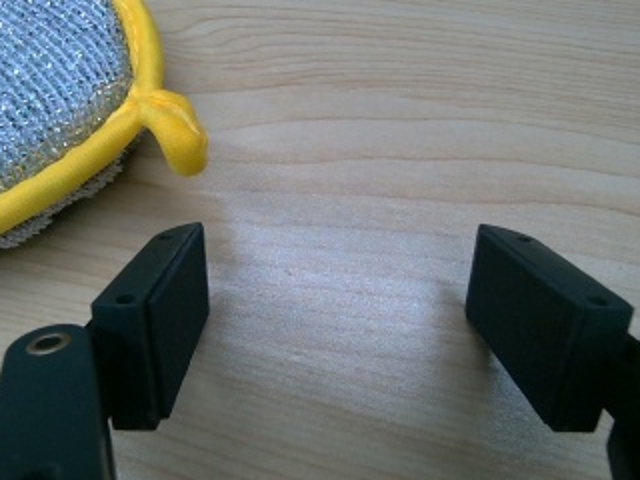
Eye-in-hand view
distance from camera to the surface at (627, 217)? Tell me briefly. The z-distance from the camera to the surface at (627, 217) is 127 millimeters.
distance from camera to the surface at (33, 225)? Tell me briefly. The z-distance from the camera to the surface at (33, 225) is 102 millimeters.
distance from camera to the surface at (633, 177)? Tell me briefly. The z-distance from the camera to the surface at (633, 177) is 133 millimeters.
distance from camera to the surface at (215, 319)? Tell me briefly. The z-distance from the camera to the surface at (215, 319) is 107 millimeters.
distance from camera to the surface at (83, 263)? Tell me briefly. The z-distance from the camera to the surface at (83, 263) is 112 millimeters.
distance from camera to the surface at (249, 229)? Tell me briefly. The z-distance from the camera to the surface at (249, 229) is 119 millimeters.
